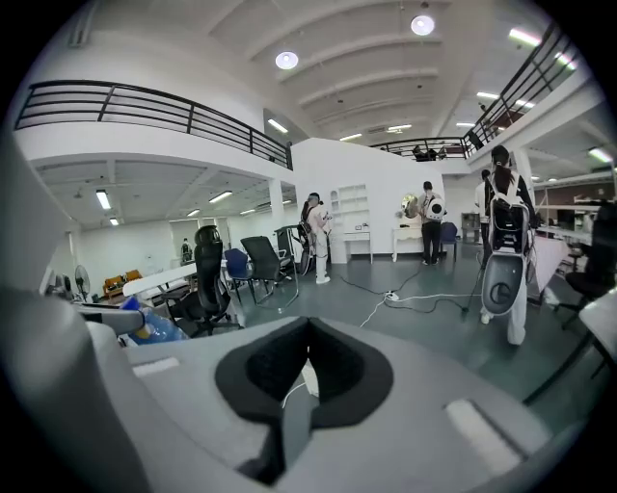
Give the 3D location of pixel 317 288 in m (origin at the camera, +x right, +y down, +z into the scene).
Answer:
(0.136, 0.717, 2.384)

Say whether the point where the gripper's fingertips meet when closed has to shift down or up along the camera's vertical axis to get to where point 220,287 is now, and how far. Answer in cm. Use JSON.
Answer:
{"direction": "down", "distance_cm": 36.2}

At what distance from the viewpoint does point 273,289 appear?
2503 millimetres

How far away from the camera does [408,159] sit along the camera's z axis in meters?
2.96

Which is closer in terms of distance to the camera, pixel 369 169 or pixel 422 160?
pixel 369 169

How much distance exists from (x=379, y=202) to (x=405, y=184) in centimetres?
81.9

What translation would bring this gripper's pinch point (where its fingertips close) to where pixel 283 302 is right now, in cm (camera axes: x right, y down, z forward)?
(-36.6, 78.1, 192.0)

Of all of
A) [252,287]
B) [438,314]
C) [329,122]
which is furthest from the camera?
[329,122]

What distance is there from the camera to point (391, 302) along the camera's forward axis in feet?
5.29

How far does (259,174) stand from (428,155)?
223.39 inches

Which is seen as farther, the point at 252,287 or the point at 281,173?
the point at 281,173

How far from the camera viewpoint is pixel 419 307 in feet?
4.54

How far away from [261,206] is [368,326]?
262.94 inches

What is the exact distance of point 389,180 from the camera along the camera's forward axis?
3.21m

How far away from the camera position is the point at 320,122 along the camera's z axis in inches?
228.22

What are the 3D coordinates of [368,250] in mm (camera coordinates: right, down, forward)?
(1615, 141, 3816)

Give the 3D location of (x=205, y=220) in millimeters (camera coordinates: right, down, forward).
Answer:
(-4910, -1218, 6013)

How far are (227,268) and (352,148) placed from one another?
4.04 meters

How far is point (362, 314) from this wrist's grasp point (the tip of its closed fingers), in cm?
169.9

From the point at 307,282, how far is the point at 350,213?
217.7 cm

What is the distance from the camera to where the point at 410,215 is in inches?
124.65

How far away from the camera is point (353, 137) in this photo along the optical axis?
6.54 m

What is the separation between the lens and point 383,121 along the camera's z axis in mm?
5641

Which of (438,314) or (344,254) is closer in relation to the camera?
(438,314)

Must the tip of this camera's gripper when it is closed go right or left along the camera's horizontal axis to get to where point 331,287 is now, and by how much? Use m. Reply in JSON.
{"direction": "right", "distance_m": 0.364}

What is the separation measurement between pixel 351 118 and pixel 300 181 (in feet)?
16.33

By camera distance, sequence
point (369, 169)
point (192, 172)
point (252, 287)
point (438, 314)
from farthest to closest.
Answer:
point (369, 169) > point (192, 172) > point (252, 287) > point (438, 314)
